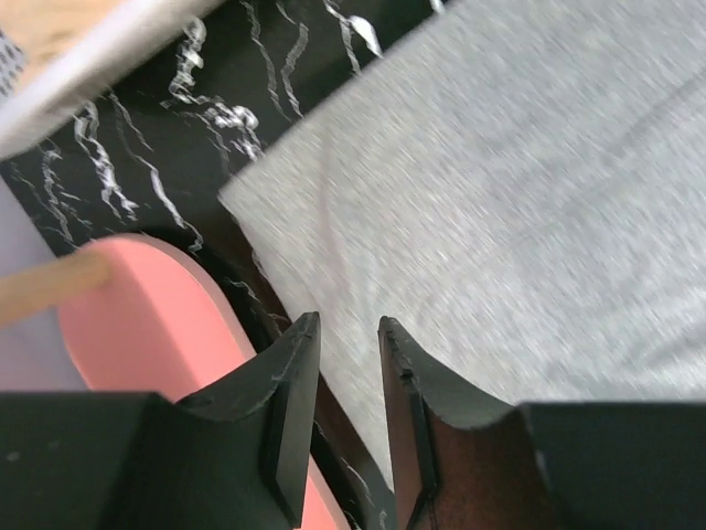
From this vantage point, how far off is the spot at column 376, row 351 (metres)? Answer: about 0.330 metres
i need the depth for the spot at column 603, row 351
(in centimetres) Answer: about 28.0 centimetres
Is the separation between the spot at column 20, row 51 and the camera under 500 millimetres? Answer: yes
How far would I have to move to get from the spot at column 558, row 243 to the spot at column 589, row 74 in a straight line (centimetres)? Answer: about 9.7 centimetres
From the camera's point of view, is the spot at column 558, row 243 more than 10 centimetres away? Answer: yes
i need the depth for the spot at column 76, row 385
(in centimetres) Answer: about 39.4 centimetres
